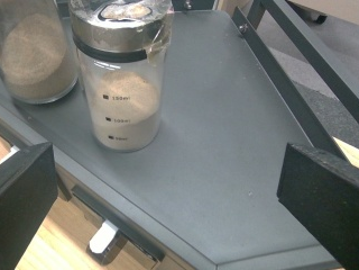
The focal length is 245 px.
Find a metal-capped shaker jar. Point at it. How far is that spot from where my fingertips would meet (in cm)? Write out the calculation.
Where the fingertips would meet: at (164, 149), depth ≈ 11.2 cm
Metal-capped shaker jar: at (124, 85), depth ≈ 13.7 cm
Forward = object depth − fingertip depth = 13.7 − 11.2 = 2.5 cm
Right of the fingertips ≈ -2.1 cm
Down from the fingertips ≈ -3.5 cm
Straight-line distance = √(forward² + right² + down²) = √(2.5² + (-2.1)² + (-3.5)²) = 4.8 cm
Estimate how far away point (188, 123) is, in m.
0.21
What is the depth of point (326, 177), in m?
0.07
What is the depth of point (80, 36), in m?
0.12
